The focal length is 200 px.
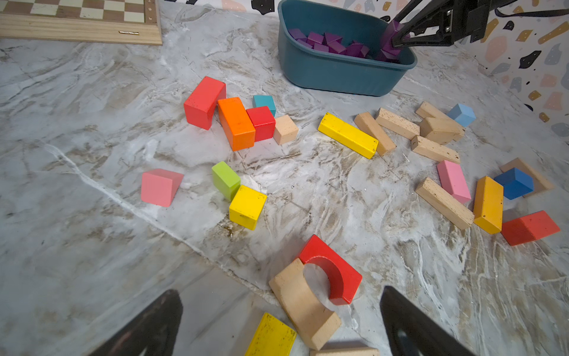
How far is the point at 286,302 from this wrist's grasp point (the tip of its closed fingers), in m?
0.10

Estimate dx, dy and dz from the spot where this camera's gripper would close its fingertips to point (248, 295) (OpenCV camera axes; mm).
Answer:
(-30, 44, 88)

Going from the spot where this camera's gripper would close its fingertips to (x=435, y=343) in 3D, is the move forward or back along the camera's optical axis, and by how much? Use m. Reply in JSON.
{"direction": "back", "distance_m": 0.032}

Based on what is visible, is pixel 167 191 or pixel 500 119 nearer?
pixel 167 191

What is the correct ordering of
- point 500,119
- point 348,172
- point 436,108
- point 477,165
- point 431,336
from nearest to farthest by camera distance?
point 431,336 < point 348,172 < point 477,165 < point 436,108 < point 500,119

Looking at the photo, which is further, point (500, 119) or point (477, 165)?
point (500, 119)

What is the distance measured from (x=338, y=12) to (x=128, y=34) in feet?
1.20

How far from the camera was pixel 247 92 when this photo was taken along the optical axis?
0.31 meters

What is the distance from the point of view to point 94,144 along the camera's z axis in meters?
0.22

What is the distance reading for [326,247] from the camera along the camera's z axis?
190 mm

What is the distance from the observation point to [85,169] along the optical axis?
20.6 centimetres

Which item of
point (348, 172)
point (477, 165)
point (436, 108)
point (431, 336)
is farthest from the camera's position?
point (436, 108)

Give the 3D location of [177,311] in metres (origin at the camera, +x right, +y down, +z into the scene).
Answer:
(-0.047, 0.054, 0.091)

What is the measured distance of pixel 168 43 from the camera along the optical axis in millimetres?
330

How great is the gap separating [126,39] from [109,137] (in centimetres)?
17.7

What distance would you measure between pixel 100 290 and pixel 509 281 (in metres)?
0.45

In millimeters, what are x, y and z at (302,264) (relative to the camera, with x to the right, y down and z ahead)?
(19, 66, 178)

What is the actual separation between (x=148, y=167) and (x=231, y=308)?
0.539 feet

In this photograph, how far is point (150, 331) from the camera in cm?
7.1

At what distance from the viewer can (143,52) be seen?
0.31 m

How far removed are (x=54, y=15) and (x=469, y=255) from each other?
0.61 m

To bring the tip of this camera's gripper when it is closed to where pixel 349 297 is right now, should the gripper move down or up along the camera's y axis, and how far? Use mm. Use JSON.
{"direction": "down", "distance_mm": 41}

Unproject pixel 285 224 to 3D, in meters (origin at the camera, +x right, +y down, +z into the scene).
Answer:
(0.005, 0.042, 0.223)

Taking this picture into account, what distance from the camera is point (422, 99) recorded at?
0.42 meters

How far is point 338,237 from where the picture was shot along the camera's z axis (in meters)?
0.23

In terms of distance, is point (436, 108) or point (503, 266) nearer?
point (503, 266)

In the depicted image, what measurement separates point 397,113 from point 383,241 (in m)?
0.25
